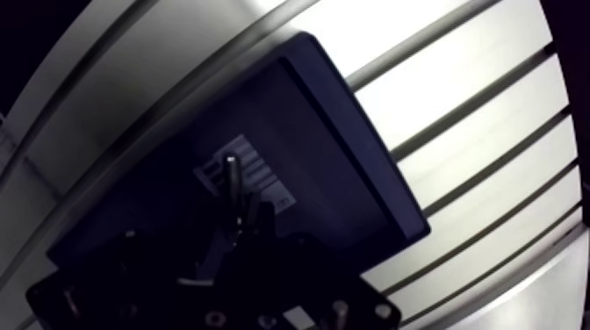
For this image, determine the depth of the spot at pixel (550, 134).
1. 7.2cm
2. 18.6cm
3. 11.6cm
2.

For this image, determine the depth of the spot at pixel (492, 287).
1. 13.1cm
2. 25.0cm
2.

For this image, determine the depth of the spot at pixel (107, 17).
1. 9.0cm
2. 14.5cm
2.

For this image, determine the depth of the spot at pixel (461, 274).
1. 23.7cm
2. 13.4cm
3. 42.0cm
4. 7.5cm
1.

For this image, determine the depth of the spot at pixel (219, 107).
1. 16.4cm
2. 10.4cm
1.

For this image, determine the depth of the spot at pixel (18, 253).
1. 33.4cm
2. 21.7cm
2.

